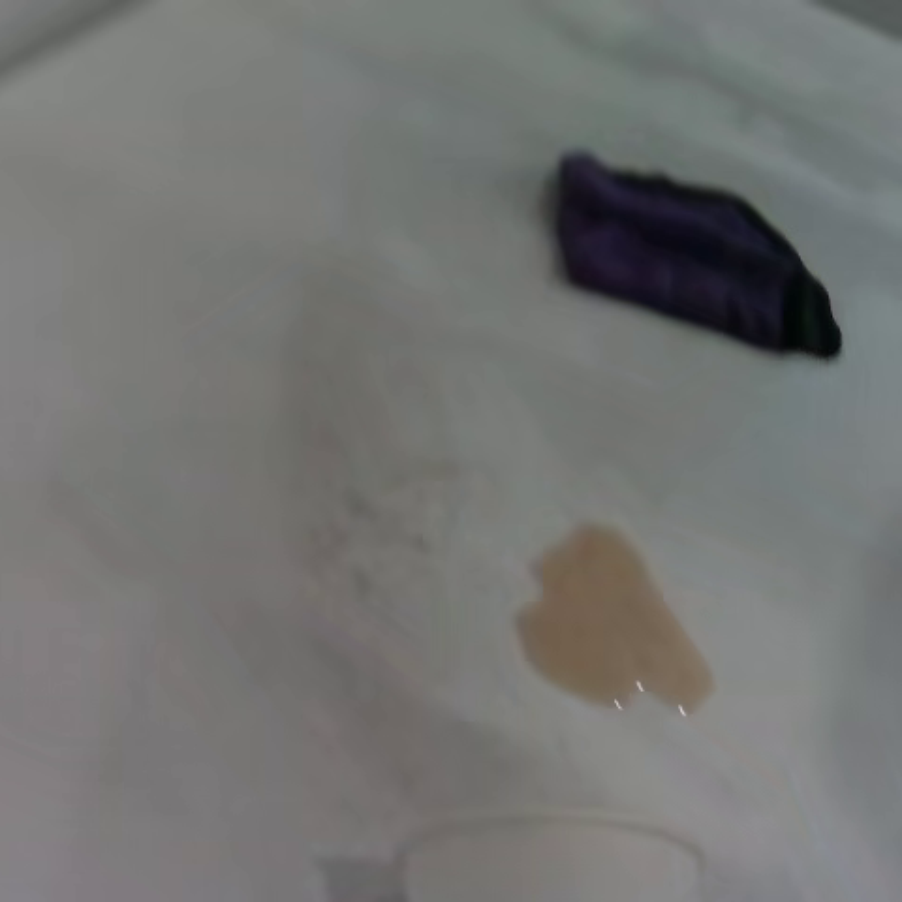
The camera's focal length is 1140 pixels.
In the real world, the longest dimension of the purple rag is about 11.8cm.
